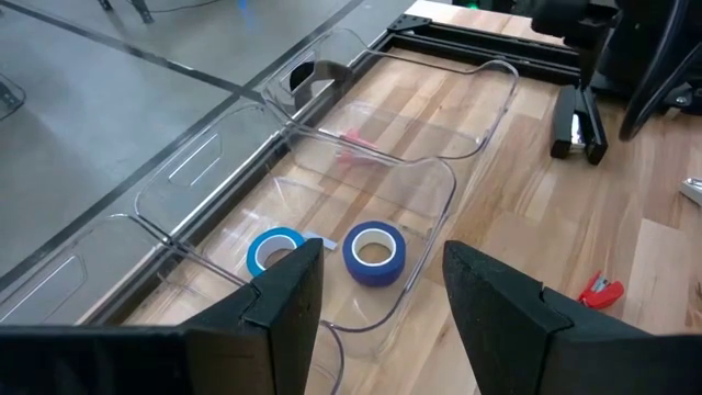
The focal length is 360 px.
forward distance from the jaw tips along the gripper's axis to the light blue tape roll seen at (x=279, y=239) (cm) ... 23.8
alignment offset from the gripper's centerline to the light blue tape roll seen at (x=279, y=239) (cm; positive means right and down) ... [-8.8, 10.9]
